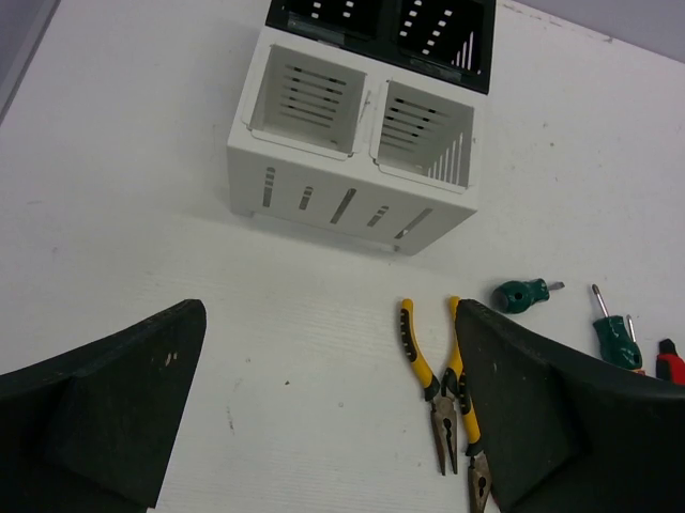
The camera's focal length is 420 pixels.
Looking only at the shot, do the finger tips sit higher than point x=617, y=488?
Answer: yes
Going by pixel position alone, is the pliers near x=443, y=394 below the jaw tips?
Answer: yes
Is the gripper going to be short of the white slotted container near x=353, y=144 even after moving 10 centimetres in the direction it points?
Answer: yes
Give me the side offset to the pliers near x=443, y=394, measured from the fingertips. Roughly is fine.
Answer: right by 10 centimetres
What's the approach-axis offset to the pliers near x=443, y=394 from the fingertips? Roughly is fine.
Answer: around 7 centimetres
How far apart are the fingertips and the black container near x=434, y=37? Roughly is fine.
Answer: around 36 centimetres
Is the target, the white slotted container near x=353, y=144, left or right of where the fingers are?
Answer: right
